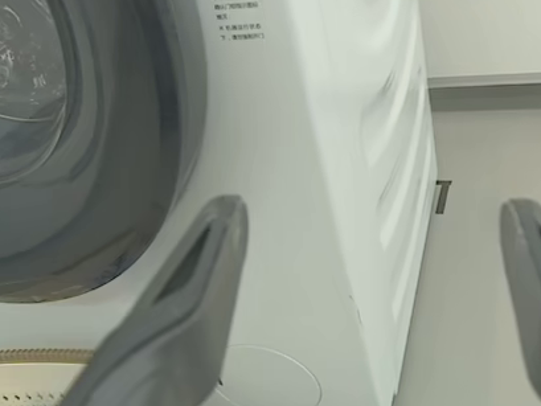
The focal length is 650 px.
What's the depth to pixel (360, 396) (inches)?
approx. 23.1 in
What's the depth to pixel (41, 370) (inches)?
approx. 24.8 in
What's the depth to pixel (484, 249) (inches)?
approx. 32.0 in
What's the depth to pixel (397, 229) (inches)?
approx. 26.0 in
